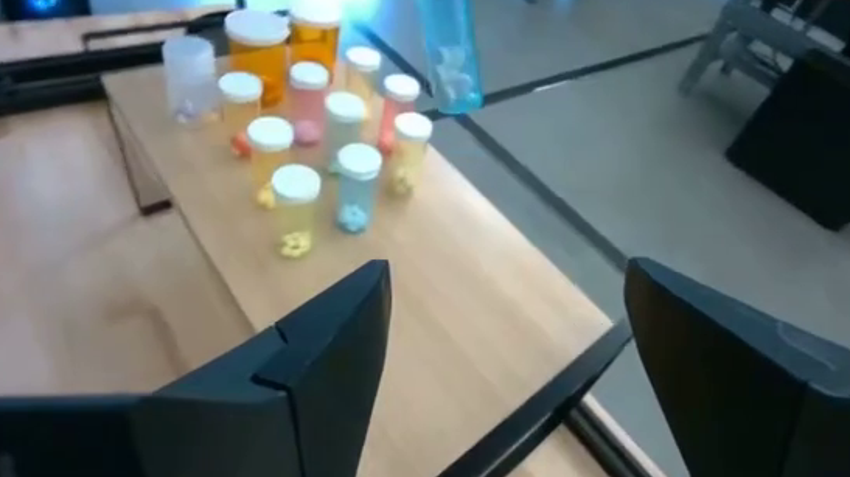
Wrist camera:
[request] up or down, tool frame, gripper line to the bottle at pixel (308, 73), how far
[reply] 1.3 centimeters up
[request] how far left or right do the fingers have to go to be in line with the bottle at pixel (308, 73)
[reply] 12.7 centimeters left
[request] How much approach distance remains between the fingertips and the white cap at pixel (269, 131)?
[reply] about 20.7 centimeters
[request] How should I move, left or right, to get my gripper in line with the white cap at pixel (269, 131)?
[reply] left
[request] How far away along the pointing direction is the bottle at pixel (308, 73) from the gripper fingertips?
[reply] about 26.9 centimeters
